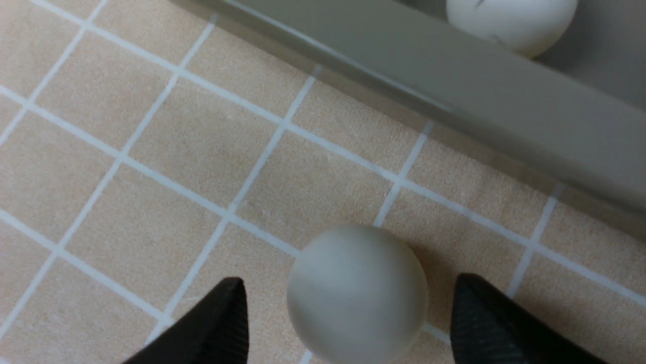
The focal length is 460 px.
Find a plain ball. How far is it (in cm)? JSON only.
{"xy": [357, 291], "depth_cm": 11.5}
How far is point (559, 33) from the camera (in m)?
0.140
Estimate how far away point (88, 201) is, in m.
0.167
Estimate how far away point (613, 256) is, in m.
0.147
